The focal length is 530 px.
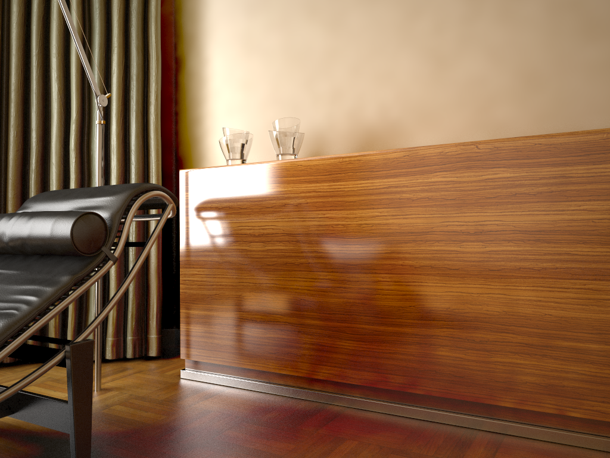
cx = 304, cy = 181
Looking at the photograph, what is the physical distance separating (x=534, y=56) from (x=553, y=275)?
35.4 inches

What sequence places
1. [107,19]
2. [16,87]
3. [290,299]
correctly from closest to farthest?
[290,299] < [16,87] < [107,19]

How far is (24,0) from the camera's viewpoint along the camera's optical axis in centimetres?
263

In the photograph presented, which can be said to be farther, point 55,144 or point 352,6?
point 55,144

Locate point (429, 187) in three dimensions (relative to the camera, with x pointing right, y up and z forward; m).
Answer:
(0.41, -0.02, 1.74)

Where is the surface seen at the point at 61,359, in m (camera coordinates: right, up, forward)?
(-0.65, -0.48, 1.41)

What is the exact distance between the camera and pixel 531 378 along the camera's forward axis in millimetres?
1552

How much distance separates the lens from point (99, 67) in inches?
105

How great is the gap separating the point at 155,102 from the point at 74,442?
1.72m

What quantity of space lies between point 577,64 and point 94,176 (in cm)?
220

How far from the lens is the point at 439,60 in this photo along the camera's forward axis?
220 centimetres

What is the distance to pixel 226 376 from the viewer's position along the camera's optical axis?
2.15 m

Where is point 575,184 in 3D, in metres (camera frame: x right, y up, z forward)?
(0.78, -0.01, 1.52)

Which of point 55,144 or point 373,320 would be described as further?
point 55,144

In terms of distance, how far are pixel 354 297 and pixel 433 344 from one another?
31 cm

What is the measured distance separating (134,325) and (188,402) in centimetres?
73

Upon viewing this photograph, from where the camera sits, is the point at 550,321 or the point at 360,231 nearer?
the point at 550,321

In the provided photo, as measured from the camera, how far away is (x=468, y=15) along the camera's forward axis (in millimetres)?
2147

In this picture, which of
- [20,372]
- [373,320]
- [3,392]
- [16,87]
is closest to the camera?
[3,392]

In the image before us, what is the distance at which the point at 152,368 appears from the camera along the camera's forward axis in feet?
7.98

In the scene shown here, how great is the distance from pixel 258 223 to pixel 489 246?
0.88 metres

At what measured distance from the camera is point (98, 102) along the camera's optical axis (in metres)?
2.19

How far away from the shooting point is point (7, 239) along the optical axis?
1625mm
